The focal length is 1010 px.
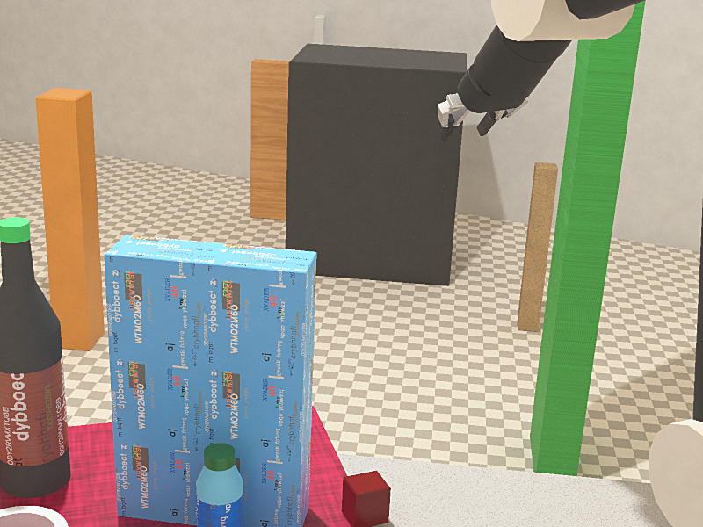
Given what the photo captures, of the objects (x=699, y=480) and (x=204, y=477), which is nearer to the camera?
(x=699, y=480)

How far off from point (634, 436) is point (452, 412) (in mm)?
472

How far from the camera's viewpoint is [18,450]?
1.062 meters

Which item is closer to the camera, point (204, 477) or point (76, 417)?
point (204, 477)

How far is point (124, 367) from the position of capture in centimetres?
99.4

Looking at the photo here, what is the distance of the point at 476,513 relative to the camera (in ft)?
3.586

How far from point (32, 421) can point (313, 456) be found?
32.4 centimetres

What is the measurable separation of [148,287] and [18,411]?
8.58 inches

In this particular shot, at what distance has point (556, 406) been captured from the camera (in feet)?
7.517

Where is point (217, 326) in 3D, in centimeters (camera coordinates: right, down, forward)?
(-12.8, 6.0, 96.3)

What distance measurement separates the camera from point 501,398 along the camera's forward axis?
2757 millimetres

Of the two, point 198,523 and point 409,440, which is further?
point 409,440

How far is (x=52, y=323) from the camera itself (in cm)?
104.2

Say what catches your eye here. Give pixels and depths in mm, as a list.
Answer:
- block [365,500]: 1045 mm
- box [210,374]: 983 mm
- bottle [220,489]: 968 mm

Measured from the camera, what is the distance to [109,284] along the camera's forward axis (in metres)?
0.964

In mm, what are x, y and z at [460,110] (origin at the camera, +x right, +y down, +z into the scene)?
(127, -180, 1182)

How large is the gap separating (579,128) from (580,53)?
192mm

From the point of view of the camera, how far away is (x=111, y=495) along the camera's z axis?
109.4cm
